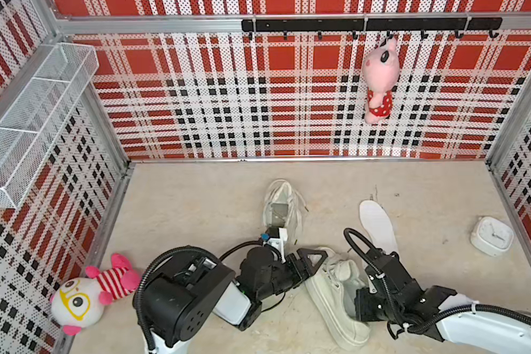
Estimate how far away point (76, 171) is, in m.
1.033
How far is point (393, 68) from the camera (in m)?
0.932
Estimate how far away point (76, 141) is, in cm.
104.1
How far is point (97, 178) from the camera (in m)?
1.142
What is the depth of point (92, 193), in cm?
111.3
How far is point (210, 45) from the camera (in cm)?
97.7
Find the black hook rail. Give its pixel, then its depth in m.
(320, 25), 0.896 m
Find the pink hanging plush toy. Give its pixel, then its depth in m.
(381, 65), 0.917 m
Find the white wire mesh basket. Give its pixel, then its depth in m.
(20, 139), 0.753 m
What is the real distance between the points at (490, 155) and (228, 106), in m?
0.835
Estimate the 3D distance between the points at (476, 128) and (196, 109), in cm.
84.0
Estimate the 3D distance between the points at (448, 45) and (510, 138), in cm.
37.2
